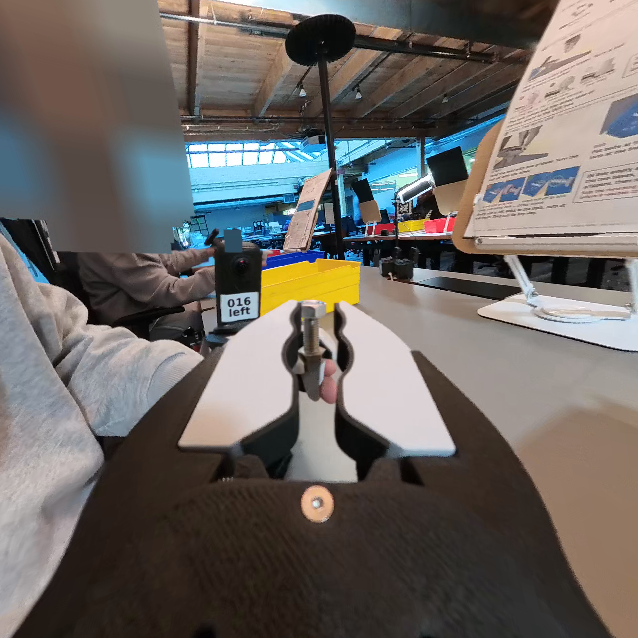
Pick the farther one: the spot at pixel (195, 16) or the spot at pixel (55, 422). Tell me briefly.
The spot at pixel (195, 16), by depth.
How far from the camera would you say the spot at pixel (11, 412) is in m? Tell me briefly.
Looks like 0.215m.
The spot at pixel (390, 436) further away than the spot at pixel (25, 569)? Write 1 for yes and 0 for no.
0
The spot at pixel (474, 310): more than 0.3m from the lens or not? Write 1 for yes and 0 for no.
1
